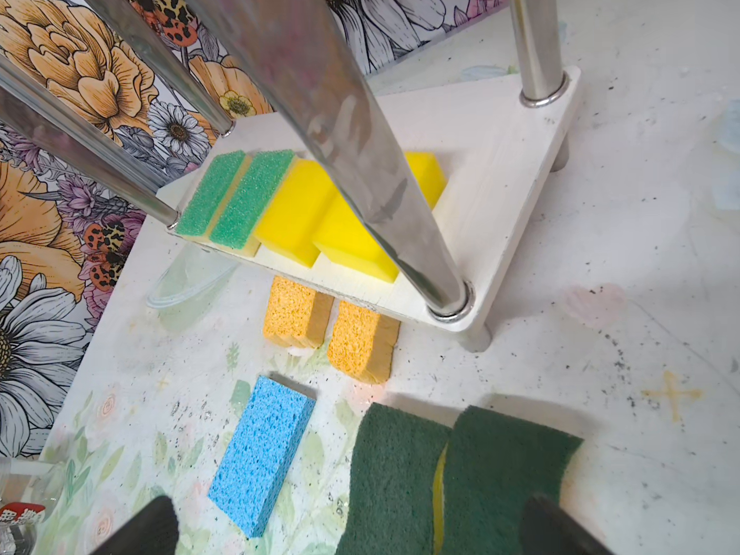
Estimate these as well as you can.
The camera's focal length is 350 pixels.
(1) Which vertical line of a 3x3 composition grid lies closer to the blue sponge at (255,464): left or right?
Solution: Left
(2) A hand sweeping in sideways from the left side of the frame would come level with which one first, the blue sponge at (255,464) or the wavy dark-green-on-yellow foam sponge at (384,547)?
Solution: The blue sponge
